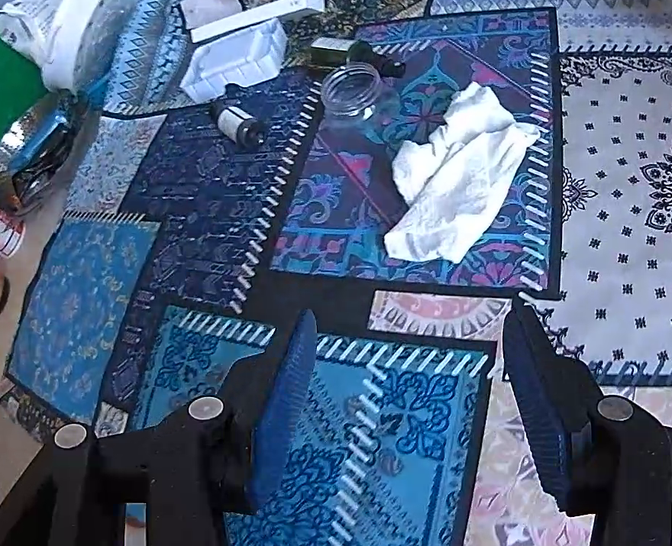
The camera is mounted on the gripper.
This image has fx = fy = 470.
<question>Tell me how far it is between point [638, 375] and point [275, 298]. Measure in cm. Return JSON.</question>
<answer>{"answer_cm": 23.2}</answer>
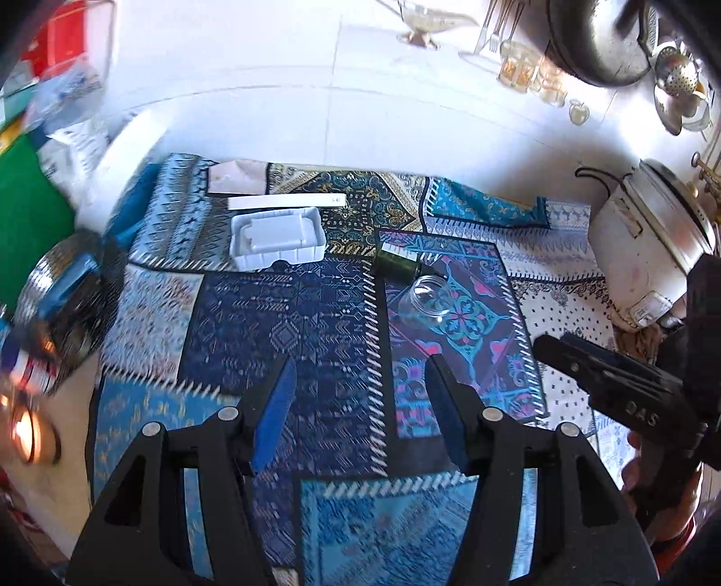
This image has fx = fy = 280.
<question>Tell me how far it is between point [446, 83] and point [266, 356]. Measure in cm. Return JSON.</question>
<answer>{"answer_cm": 38.4}</answer>
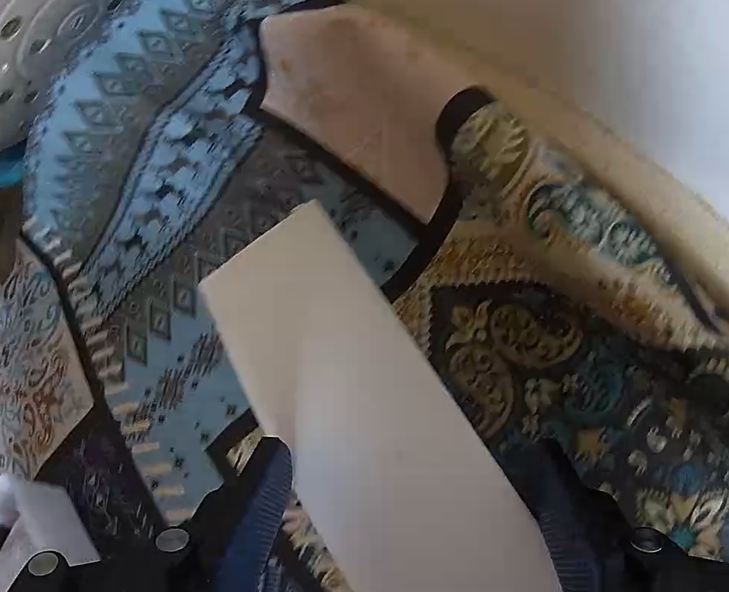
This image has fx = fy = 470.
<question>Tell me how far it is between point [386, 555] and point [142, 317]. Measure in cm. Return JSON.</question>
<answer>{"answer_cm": 11.0}</answer>
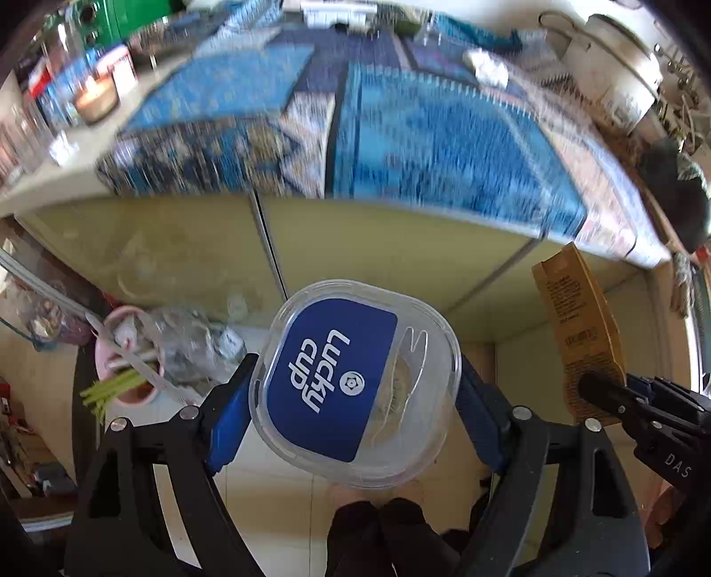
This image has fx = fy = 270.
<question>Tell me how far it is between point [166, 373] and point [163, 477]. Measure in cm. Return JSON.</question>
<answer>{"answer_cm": 40.7}</answer>
